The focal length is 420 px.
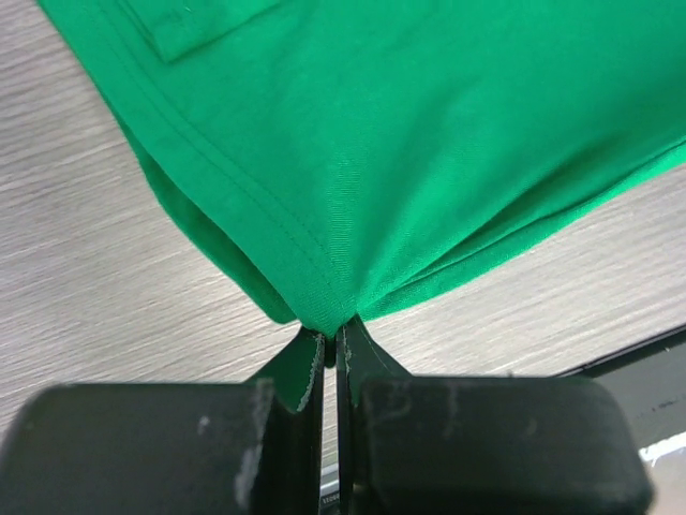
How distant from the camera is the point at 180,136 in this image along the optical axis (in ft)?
0.654

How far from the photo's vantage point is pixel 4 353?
9.70 inches

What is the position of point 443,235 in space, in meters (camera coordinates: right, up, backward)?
(0.053, 0.013, -0.227)

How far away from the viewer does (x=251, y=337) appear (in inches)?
10.67

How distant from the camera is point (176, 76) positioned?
0.645 ft

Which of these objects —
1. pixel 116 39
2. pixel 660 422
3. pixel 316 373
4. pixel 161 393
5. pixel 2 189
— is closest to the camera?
pixel 161 393

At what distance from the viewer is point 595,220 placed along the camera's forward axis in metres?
0.283

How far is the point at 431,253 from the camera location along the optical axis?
229 millimetres

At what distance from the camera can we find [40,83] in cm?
19.8

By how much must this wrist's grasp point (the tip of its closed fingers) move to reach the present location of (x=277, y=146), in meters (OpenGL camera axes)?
(-0.029, 0.073, -0.052)

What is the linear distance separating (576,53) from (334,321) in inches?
7.93

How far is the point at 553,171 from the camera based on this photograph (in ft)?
0.771

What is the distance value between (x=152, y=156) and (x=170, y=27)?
58 mm

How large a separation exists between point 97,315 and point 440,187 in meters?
0.211

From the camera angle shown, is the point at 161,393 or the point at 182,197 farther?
the point at 182,197

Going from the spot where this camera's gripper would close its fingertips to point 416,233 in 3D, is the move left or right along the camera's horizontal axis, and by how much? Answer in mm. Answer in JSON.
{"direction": "right", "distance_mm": 42}

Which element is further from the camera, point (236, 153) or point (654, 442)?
point (654, 442)

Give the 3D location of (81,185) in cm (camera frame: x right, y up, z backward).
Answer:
(-13.7, 3.9, -21.8)

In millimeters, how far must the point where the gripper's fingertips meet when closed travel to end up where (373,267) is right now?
74

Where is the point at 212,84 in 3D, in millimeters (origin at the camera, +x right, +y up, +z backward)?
(-62, 83, -198)

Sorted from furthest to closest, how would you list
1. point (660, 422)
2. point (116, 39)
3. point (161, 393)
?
point (660, 422), point (116, 39), point (161, 393)

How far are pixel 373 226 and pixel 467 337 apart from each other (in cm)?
13.5

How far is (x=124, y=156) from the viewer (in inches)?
8.52

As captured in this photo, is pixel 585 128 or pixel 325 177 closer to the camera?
pixel 325 177

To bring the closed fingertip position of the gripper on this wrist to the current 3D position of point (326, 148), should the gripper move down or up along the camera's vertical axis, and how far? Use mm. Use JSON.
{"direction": "up", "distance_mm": 72}

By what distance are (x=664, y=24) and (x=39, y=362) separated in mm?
402

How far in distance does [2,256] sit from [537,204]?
297 millimetres
